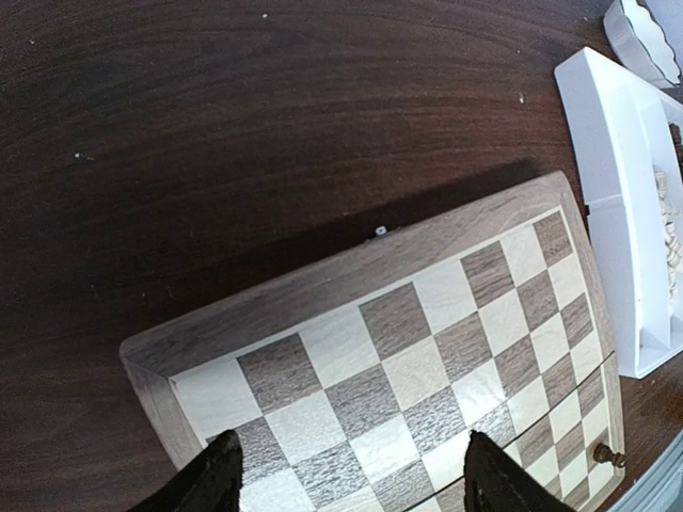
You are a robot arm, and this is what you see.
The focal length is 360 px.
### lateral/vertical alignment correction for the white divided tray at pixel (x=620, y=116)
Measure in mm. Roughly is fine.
right: 263 mm and up: 112 mm

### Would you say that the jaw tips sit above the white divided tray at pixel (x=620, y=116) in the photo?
no

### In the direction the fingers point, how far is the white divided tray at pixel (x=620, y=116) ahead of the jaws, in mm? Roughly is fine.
243 mm

